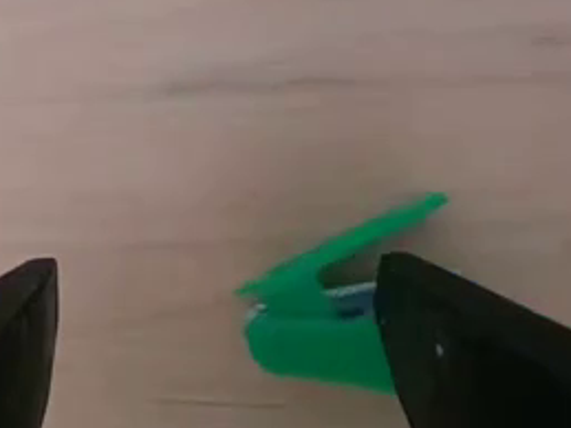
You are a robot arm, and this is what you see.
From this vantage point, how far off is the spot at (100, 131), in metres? About 0.135 m from the camera.
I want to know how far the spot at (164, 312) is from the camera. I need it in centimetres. That's 13.6 cm.
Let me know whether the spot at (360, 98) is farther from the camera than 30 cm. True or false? false
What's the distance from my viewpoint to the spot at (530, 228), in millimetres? 135 mm from the camera.
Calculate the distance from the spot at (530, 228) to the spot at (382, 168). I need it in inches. Roughly 1.1 in in a straight line.
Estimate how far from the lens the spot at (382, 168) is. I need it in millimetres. Estimated at 135 mm.
